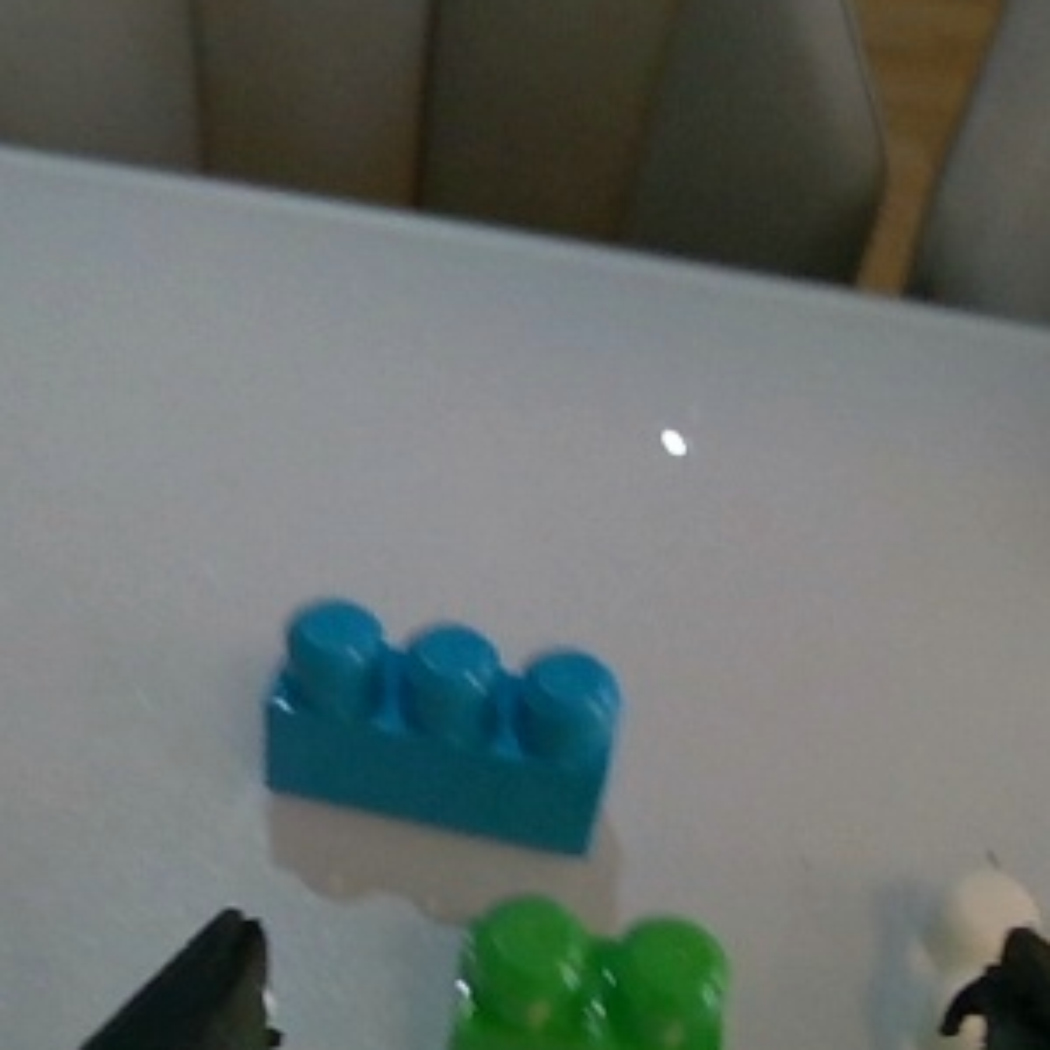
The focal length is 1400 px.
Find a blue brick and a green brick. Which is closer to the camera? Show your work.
Blue brick: pixel (421, 733), depth ≈ 37.3 cm
Green brick: pixel (579, 1023), depth ≈ 31.8 cm
Comparison: 31.8 < 37.3
Closer: green brick
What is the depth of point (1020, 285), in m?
0.685
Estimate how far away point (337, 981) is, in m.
0.369
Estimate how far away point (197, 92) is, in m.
0.733
